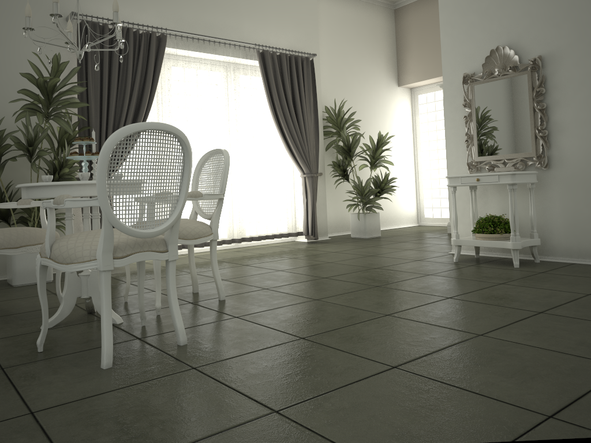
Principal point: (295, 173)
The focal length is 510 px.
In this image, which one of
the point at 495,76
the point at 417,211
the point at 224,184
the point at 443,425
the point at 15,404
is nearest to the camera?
the point at 443,425

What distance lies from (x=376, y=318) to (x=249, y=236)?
12.7 feet

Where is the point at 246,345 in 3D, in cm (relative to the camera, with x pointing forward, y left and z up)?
(242, 23, -82)

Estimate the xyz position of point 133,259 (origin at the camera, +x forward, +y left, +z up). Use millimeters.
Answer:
(2321, 740, -392)

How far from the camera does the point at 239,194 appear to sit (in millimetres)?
6464

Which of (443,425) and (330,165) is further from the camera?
(330,165)

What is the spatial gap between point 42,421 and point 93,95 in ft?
13.6

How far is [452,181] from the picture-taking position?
4.72 m

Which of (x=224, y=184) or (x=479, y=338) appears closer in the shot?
(x=479, y=338)

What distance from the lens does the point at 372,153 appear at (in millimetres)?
7700

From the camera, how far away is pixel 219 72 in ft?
21.1

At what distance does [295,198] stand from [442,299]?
3.95m

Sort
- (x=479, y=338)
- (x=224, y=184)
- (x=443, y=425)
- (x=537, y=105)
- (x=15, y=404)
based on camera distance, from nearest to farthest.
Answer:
1. (x=443, y=425)
2. (x=15, y=404)
3. (x=479, y=338)
4. (x=224, y=184)
5. (x=537, y=105)

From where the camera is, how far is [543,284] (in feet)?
11.6

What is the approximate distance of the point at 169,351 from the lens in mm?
2377

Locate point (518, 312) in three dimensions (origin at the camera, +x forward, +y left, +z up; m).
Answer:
(2.79, -1.22, -0.77)

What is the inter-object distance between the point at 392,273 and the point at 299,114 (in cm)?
324

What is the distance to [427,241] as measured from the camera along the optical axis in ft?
21.5

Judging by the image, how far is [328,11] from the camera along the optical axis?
26.7 feet

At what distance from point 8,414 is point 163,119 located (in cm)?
449

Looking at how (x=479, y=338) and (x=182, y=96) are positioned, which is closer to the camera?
(x=479, y=338)

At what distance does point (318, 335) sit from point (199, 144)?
4019mm

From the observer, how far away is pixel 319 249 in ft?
20.4
